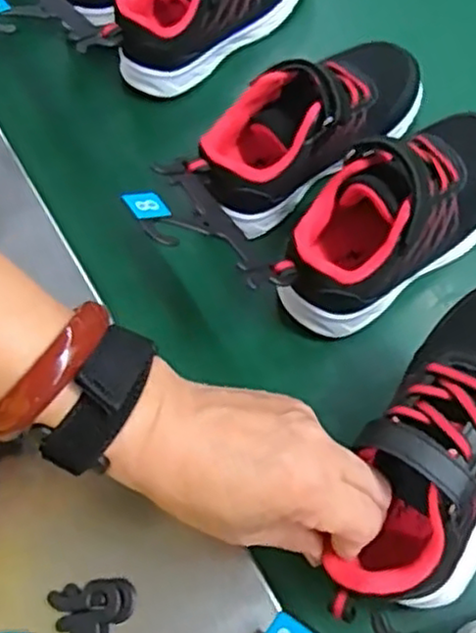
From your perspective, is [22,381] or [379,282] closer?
[22,381]

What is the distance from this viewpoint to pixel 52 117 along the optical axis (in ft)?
1.764

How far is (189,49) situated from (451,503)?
357mm

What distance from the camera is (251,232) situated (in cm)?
45.8

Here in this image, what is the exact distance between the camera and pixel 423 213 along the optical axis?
15.26 inches

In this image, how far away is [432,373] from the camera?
0.331m

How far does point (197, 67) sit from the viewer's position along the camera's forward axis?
1.684 feet

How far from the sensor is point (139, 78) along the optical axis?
0.510 metres

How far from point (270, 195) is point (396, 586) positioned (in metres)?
0.236

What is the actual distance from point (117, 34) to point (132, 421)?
309mm

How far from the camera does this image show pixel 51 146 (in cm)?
52.9

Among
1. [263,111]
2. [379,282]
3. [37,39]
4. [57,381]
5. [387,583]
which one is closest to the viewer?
[57,381]

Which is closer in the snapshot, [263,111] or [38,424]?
[38,424]

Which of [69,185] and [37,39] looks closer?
[69,185]

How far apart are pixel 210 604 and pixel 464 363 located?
0.176 m

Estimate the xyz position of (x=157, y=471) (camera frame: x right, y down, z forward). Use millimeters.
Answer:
(-33, 63, 287)

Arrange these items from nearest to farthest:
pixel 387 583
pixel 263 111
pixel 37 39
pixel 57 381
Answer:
pixel 57 381 < pixel 387 583 < pixel 263 111 < pixel 37 39

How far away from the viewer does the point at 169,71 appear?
0.505m

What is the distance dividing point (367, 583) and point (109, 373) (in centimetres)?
15.3

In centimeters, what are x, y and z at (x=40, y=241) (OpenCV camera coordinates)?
(-13.2, -5.0, 46.8)

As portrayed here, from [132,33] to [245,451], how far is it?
32.8cm

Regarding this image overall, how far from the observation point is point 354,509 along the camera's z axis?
0.293 metres

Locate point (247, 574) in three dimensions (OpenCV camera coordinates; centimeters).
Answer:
(0.5, 13.5, 36.4)
